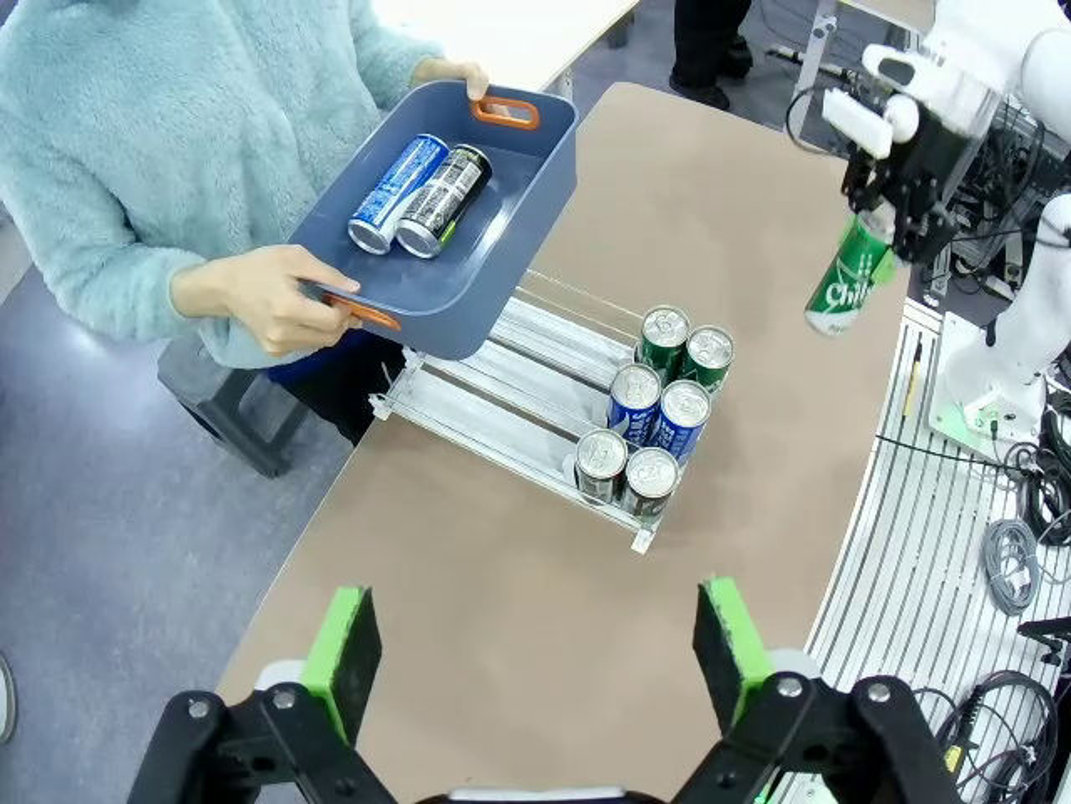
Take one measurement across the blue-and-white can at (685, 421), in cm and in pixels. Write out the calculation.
Actual size ≈ 4.5 cm
Opposite edges: (660, 410), (701, 429)
Size in pixels = √((701 - 660)² + (429 - 410)²) = 45 px
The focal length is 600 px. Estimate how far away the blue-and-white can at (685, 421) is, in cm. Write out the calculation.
Depth = focal length · actual size / size in pixels = 600 · 4.5 / 45 = 60.0 cm
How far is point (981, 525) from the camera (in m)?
0.765
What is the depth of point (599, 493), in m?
0.630
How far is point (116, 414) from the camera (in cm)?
181.5
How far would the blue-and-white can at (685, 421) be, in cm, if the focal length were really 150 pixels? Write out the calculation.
Depth = focal length · actual size / size in pixels = 150 · 4.5 / 45 = 15.0 cm
